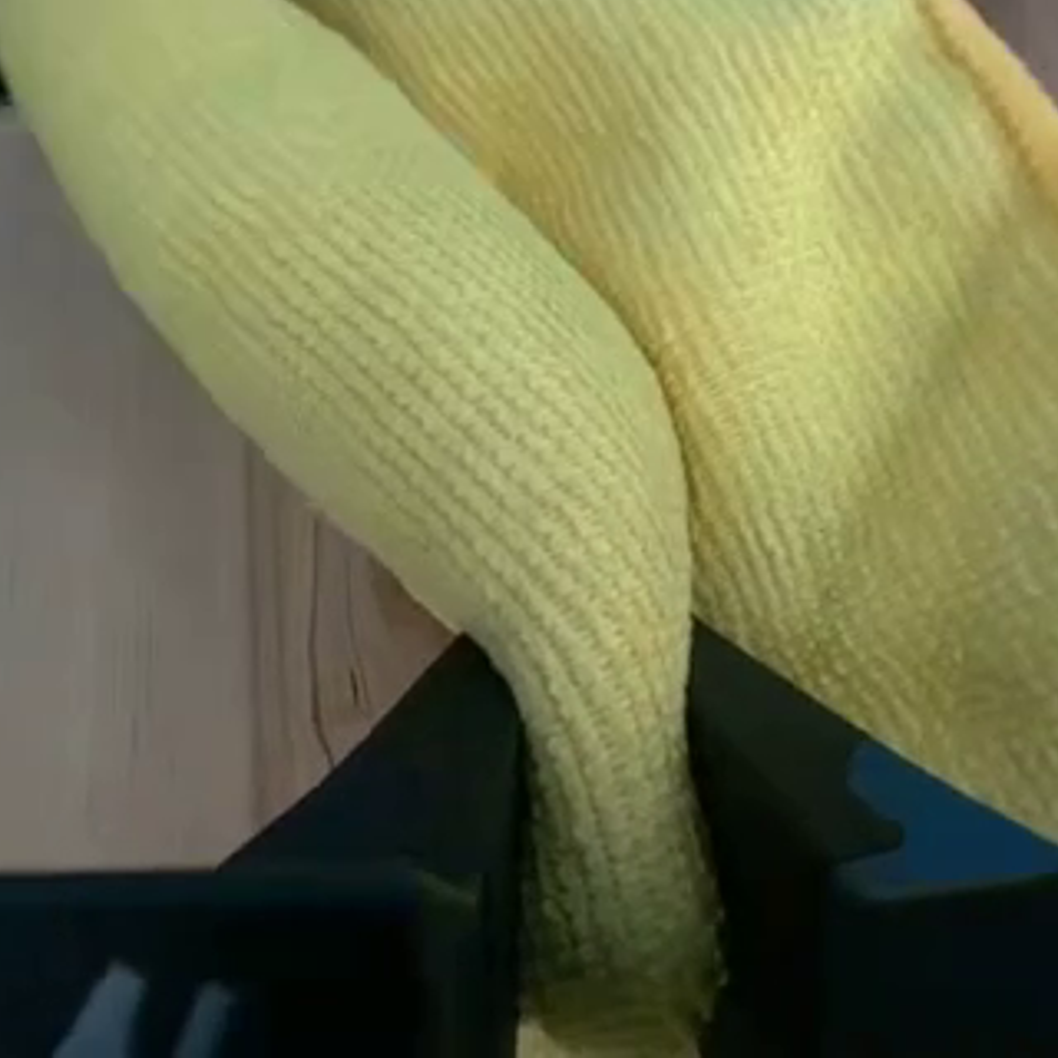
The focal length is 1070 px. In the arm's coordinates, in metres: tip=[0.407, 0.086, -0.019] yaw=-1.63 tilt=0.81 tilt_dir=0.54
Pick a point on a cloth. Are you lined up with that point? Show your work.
Cloth: at (603, 216)
Where the gripper would land if lowered vertically: (596, 649)
Gap right in the picture ≈ 0.005 m
Gap up in the picture ≈ 0.045 m
Picture right, in the arm's axes = (cos(yaw), sin(yaw)) = (cos(-1.63), sin(-1.63)) = (-0.059, -0.998)
Picture up, in the arm's axes = (-sin(yaw), cos(yaw)) = (0.998, -0.059)
Move = gap right · picture right + gap up · picture up = 0.005 · (-0.059, -0.998) + 0.045 · (0.998, -0.059) = (0.045, -0.008) m
Target = tip + move = (0.407, 0.086) + (0.045, -0.008) = (0.452, 0.078) m
Distance to move = √(0.045² + (-0.008)²) = 0.046 m
Lined up (within 0.02 m)? 0.046 ≥ 0.02, so no
